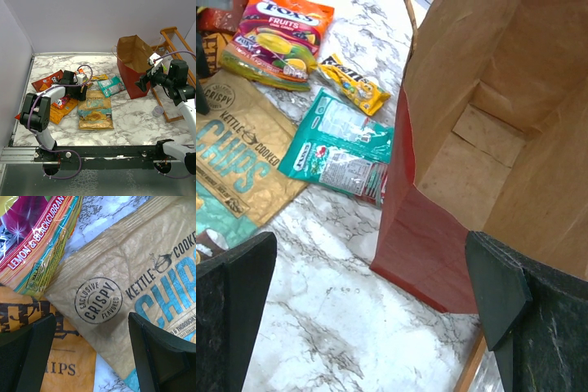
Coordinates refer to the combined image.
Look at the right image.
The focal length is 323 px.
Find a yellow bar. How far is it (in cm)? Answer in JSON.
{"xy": [356, 82], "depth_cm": 47.6}
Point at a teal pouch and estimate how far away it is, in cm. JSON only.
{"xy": [339, 143], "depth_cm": 43.7}
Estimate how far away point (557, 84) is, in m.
0.409
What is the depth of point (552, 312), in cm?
7.5
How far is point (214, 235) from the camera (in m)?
0.392
